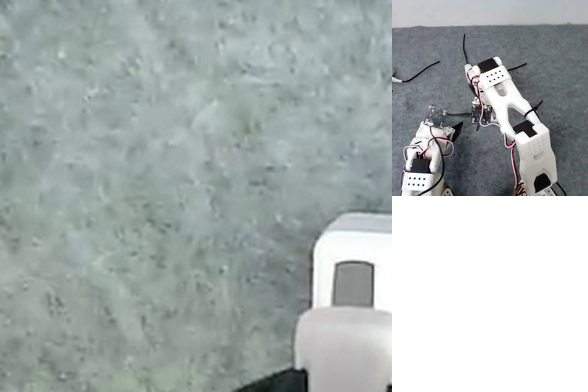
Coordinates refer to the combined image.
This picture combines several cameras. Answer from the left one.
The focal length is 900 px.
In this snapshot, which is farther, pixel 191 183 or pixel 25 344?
pixel 25 344

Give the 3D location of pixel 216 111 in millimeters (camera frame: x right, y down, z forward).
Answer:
(4, -15, 164)

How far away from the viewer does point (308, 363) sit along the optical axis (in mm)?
128

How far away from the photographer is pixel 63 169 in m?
0.18

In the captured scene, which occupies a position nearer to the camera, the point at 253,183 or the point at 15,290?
the point at 253,183

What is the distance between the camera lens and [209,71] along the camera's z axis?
6.39 inches

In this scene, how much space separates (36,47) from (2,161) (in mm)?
24

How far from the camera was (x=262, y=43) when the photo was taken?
158 mm

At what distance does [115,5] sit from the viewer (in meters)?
0.16

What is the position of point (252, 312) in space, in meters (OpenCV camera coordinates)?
(0.011, 0.022, 0.176)

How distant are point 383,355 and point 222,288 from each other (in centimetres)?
5.6

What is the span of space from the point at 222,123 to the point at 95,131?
2.4 cm

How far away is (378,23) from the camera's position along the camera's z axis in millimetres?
151

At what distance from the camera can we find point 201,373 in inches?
7.24

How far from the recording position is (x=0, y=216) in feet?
0.60

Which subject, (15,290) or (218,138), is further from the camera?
(15,290)

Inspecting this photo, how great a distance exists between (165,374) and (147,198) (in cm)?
3.8
